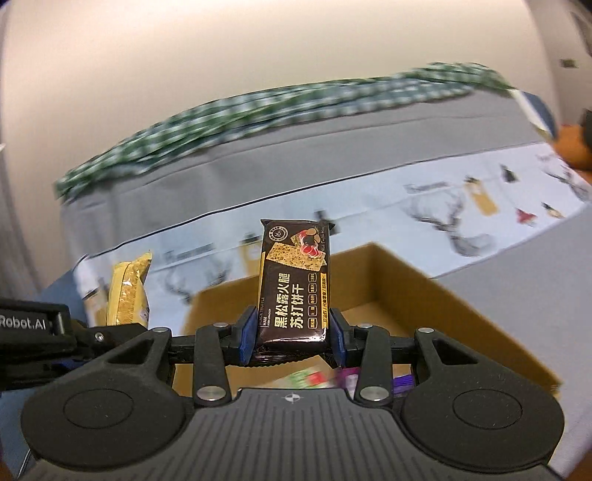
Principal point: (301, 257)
Find the upright black cracker pack in the camera frame (x right, y down, z forward) and report its coordinates in inches. (0.0, 0.7, 5.7)
Along the camera axes (x right, y down, z forward), how far is the yellow snack packet from the camera in each direction? Give signed values in inches. (-4.0, 1.1, 5.8)
